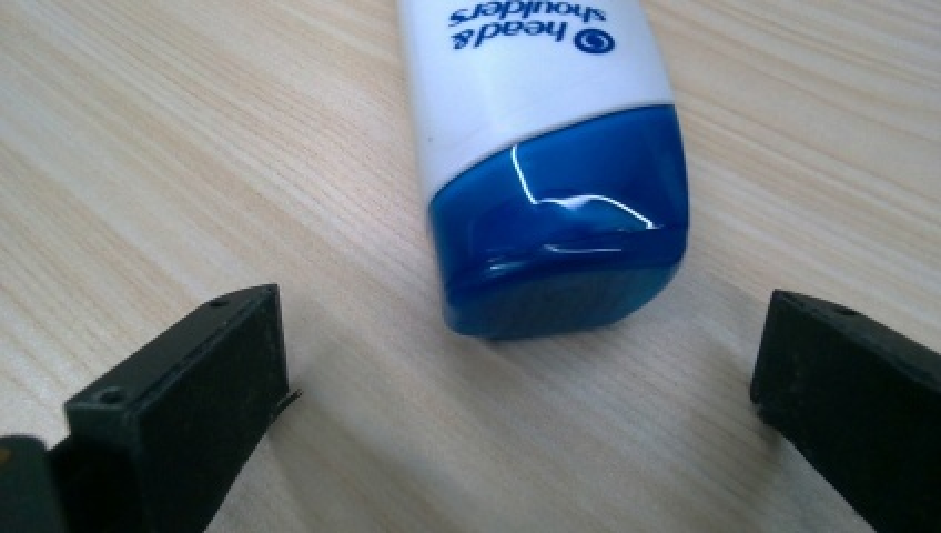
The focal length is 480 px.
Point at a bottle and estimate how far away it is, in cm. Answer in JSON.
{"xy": [551, 143], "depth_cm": 8.0}
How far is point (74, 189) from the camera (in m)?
0.12
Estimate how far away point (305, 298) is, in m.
0.10
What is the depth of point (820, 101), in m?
0.13
